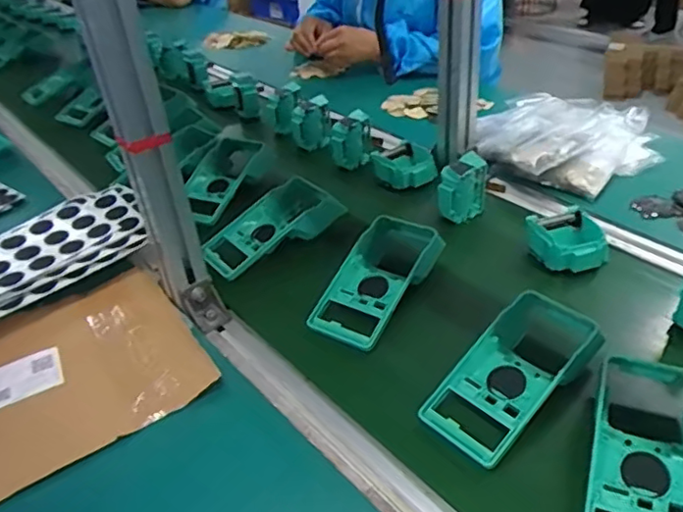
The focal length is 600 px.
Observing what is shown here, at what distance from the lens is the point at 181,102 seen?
1.20m

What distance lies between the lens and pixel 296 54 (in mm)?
1394

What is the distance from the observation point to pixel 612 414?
0.53m

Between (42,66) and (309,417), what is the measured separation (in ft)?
3.56

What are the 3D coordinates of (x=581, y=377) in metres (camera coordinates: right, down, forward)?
(0.227, 0.114, 0.563)

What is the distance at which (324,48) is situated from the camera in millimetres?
1425

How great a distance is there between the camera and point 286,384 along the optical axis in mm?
590

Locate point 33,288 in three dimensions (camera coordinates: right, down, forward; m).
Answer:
(-0.348, 0.037, 0.677)

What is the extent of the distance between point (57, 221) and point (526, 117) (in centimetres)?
65.3

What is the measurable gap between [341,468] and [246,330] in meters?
0.21

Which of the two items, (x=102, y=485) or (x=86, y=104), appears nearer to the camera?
(x=102, y=485)

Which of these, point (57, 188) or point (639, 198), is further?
point (57, 188)

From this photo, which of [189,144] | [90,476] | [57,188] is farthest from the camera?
[57,188]

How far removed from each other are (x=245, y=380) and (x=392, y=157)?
47.3 cm

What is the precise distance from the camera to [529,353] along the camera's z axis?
2.017ft

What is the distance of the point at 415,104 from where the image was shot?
3.712 feet

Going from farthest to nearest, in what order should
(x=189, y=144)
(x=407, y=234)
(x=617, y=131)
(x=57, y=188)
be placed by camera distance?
(x=57, y=188) > (x=189, y=144) > (x=617, y=131) > (x=407, y=234)

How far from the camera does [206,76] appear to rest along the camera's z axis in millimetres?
1338

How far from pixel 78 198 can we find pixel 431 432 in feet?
1.85

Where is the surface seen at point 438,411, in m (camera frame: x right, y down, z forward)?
(0.088, 0.142, 0.544)

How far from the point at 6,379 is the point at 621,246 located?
0.71 meters

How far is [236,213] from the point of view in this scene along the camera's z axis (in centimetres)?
80.4

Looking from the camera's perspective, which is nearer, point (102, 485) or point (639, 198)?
point (102, 485)
